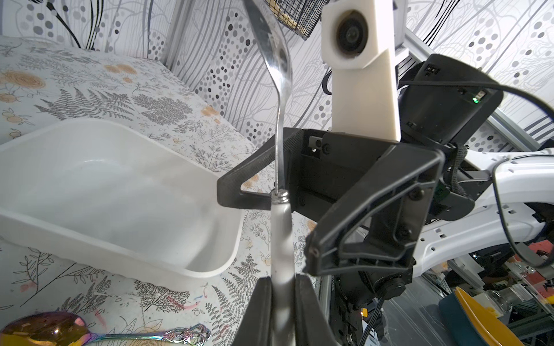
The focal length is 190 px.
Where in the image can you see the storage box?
(99, 236)

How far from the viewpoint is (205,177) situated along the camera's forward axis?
31.9 cm

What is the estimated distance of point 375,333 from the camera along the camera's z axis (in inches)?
15.35

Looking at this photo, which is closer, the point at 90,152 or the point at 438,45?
the point at 90,152

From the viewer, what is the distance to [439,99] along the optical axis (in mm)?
157

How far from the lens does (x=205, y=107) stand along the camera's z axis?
1.982ft

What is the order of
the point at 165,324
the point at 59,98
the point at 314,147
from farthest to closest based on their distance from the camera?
the point at 59,98, the point at 165,324, the point at 314,147

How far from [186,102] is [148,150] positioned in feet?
1.03

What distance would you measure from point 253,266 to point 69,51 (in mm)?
564

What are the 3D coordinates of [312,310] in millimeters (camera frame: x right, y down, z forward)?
(11, 45, 68)

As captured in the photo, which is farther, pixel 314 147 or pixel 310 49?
pixel 310 49

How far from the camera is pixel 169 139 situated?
412 mm

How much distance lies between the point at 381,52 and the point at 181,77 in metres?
0.76

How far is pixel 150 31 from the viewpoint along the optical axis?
22.26 inches

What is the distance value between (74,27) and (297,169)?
60.7 cm

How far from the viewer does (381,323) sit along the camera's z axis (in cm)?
40.3

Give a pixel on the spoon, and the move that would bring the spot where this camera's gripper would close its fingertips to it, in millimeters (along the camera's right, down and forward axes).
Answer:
[280, 89], offset (0, -86, -8)

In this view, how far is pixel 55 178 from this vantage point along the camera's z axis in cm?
23.5

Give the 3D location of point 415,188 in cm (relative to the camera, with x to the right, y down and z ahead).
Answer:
(6.6, 0.6, 9.5)
